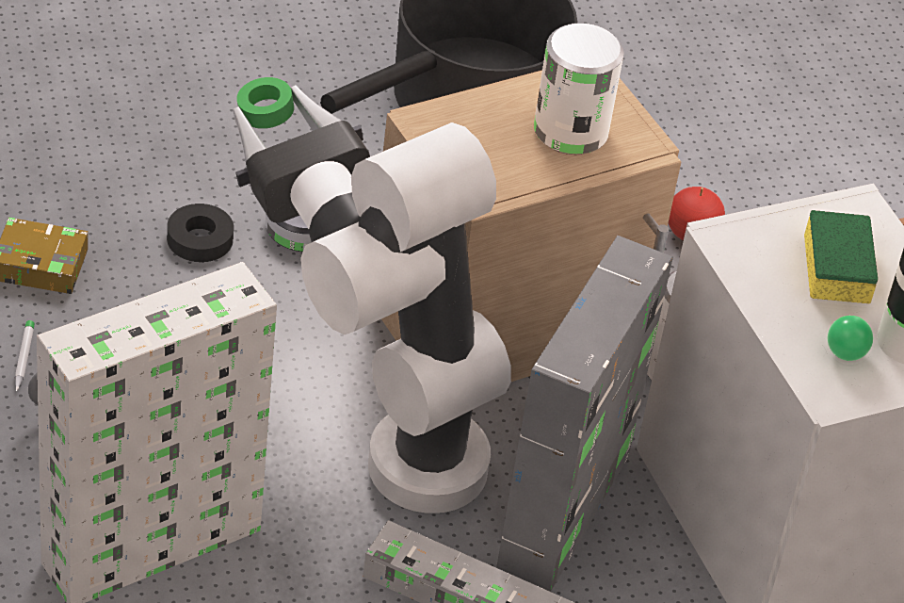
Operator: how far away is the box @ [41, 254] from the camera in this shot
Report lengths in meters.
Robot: 2.63 metres
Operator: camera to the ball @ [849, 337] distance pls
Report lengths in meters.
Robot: 2.22 metres
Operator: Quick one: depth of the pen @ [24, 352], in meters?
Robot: 2.56 metres
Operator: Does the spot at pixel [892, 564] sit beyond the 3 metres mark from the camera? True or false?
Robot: false
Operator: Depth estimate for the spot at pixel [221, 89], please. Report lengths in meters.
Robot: 2.89 metres
